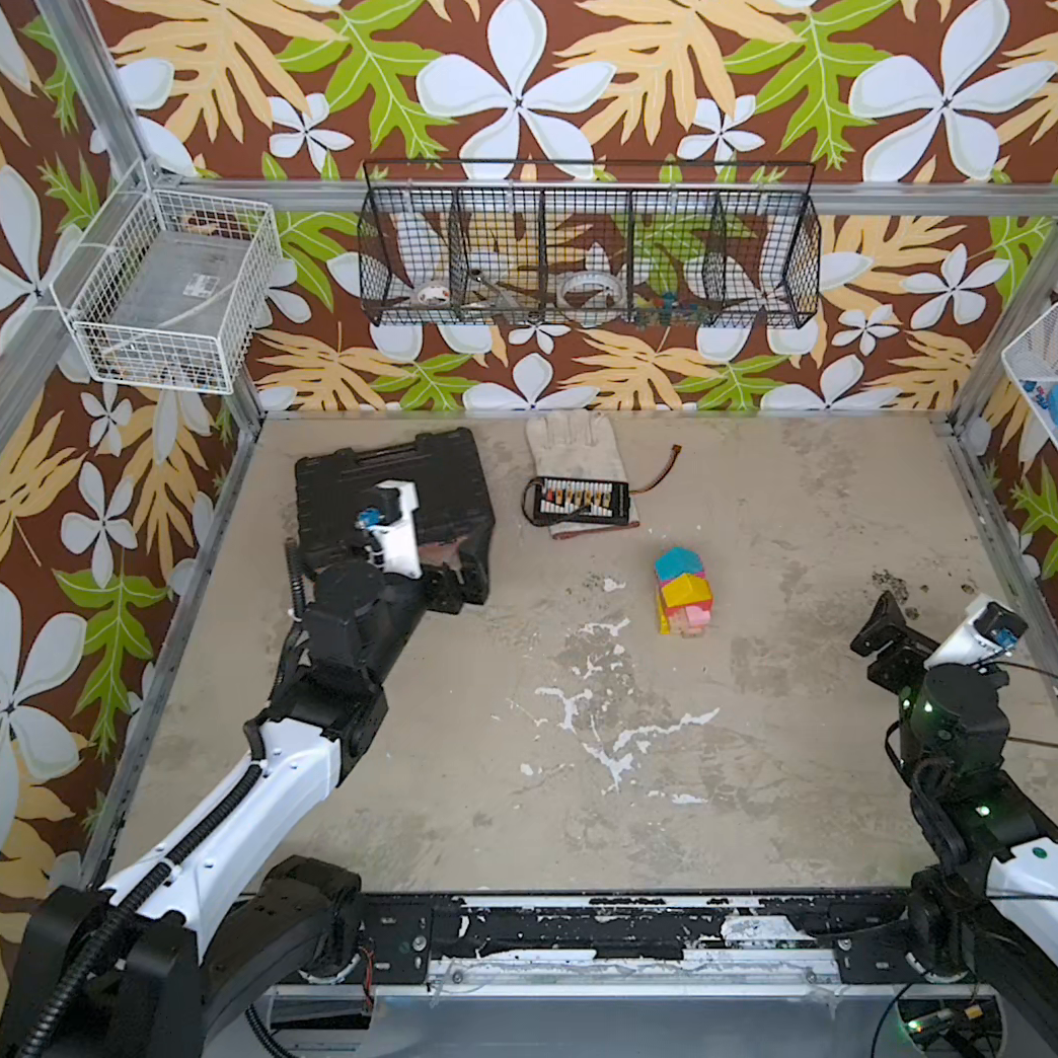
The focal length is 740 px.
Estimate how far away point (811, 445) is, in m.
1.187
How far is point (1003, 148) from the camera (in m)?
0.919
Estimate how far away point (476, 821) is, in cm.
83.6
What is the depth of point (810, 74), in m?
0.842
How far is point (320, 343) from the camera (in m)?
1.148
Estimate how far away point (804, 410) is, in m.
1.266
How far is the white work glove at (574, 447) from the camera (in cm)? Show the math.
Opposite edges: (532, 447), (617, 447)
Actual size: about 13.4 cm
Apparent size = 617 - 532 = 85 px
Distance from the camera = focal length * actual size / apparent size = 740 * 13.4 / 85 = 116.7 cm
